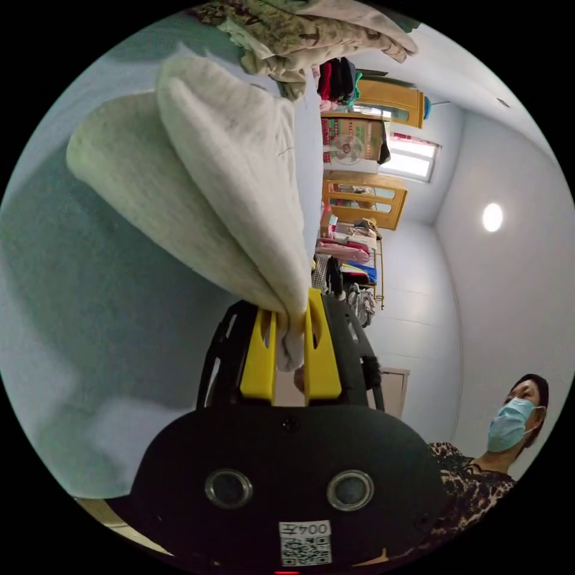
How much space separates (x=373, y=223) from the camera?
2.561 meters

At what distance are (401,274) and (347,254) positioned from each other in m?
1.213

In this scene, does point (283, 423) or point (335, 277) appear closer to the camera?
point (283, 423)

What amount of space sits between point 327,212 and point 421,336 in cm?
245.1

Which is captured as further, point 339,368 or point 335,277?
point 335,277

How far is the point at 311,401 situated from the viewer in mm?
60

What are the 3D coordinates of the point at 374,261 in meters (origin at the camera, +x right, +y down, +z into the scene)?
(1.304, -0.479, 2.368)

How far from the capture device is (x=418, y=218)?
9.325ft

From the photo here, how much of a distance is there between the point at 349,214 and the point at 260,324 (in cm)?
342.8

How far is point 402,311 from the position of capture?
2285 mm

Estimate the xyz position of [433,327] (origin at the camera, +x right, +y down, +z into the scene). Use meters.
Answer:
(2.303, 0.550, 2.047)

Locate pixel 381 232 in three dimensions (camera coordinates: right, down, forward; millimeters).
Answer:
(1848, -1204, 2932)

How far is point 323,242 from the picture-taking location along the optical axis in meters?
2.336

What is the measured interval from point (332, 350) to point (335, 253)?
2.312m

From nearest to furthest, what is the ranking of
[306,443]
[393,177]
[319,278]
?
[306,443] → [319,278] → [393,177]

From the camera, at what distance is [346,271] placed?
6.181 feet

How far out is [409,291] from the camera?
7.807 ft

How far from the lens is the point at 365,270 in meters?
1.923

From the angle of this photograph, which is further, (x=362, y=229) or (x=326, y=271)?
(x=362, y=229)

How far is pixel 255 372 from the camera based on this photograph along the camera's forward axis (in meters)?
0.067

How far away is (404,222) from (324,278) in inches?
113.77

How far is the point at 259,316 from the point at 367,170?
3.438 m

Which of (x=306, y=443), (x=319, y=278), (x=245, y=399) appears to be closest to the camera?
(x=306, y=443)
